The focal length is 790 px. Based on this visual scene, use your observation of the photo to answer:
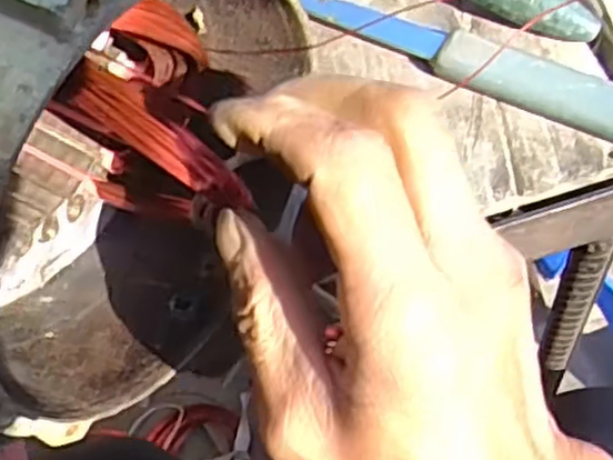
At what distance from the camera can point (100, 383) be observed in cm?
27.5

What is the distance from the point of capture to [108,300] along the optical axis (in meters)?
0.314

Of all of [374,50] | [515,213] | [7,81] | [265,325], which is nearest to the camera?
[7,81]

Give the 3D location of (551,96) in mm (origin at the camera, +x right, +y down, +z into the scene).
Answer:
(103, -56, 331)

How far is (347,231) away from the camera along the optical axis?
0.184 meters

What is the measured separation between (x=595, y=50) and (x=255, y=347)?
240 millimetres

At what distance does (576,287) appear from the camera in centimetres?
41.5

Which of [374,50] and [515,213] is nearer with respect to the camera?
[515,213]

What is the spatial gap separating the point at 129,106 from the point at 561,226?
185 mm

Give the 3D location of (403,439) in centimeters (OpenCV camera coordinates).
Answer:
(2.3, 5.0, 18.8)

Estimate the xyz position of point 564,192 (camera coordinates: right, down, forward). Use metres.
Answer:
(0.106, -0.015, 0.324)

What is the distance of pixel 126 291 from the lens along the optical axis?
1.040ft

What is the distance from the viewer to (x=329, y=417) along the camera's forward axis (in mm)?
202

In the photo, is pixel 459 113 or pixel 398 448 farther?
pixel 459 113

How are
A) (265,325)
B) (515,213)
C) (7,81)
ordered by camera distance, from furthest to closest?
(515,213), (265,325), (7,81)

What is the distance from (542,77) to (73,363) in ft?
0.721

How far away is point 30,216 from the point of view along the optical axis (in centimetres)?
29.6

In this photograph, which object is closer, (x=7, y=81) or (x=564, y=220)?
(x=7, y=81)

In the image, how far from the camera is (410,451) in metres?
0.189

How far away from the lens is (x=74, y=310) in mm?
307

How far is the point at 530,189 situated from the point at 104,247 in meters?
0.177

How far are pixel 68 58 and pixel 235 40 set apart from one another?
12.2cm
